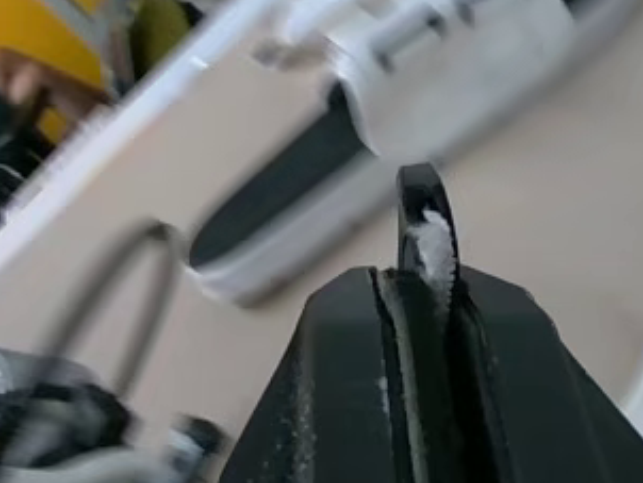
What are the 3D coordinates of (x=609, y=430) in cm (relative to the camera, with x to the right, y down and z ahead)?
(2.3, 1.5, 6.7)

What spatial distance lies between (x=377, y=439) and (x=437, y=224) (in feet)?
0.105

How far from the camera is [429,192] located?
0.309 feet

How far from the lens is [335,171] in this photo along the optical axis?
38.9 centimetres

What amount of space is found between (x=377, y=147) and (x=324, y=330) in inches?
11.83

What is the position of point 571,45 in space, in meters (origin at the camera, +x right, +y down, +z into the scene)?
(0.109, -0.086, 0.359)

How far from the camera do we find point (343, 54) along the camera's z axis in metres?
0.362

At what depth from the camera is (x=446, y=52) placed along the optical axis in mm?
354

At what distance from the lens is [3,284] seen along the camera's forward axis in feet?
2.387

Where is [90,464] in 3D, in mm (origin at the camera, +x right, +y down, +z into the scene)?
(-67, 65, 243)

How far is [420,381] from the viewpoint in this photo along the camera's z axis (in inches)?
2.79

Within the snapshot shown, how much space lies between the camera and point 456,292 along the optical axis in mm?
82

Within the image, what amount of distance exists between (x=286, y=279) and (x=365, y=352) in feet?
1.076

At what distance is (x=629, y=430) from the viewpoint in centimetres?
6.7

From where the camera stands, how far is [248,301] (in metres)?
0.408

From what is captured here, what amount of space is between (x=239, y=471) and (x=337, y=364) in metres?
0.012

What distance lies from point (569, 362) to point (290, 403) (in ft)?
0.079
